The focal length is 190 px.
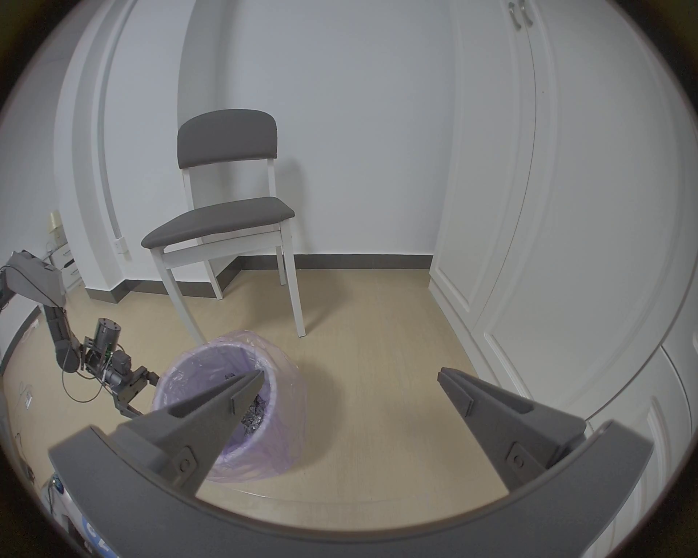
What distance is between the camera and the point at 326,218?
930 millimetres

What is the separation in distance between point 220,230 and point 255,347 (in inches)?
10.33

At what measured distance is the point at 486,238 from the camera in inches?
18.64

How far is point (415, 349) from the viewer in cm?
60.5

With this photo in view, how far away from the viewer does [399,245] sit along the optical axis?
1020 millimetres

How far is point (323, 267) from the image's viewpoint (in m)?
1.066

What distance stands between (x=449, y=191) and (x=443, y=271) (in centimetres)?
32.9

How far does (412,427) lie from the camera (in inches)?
15.25

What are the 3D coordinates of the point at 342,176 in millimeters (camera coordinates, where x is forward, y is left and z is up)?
(821, 29, 490)

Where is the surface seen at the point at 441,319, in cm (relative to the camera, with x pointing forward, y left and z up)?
(73.1, -38.9, -16.5)

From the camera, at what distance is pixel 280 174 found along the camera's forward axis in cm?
80.4

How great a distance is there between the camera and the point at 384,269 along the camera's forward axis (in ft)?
3.557

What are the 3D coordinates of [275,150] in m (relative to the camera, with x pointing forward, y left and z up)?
(0.609, 0.280, 0.495)

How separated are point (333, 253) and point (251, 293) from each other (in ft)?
1.584

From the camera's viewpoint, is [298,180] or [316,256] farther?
[316,256]

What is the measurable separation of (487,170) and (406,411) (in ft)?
2.357

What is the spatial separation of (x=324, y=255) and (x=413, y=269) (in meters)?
0.538

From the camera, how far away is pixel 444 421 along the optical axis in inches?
15.35

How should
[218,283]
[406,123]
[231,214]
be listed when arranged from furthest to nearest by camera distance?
1. [218,283]
2. [406,123]
3. [231,214]

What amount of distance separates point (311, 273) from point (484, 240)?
2.708ft

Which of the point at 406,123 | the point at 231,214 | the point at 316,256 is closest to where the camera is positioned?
the point at 231,214

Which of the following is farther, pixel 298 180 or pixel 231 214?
pixel 298 180

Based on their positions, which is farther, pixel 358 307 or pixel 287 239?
pixel 358 307
